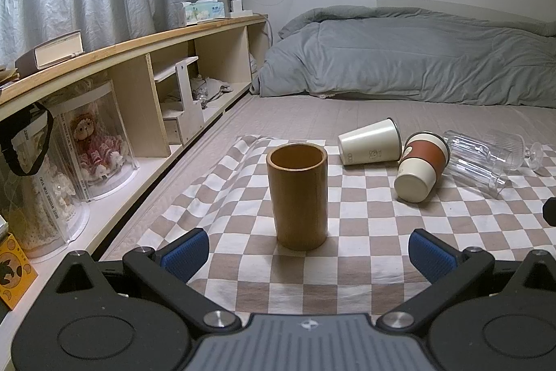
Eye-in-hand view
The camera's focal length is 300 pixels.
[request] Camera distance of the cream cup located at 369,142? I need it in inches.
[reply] 20.9 in
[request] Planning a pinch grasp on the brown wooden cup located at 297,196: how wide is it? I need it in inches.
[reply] 2.6 in
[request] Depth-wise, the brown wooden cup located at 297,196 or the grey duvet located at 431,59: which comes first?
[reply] the brown wooden cup
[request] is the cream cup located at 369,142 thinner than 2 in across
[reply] nope
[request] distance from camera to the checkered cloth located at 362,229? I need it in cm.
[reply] 40.7 cm
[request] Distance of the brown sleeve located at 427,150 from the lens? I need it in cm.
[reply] 45.9 cm
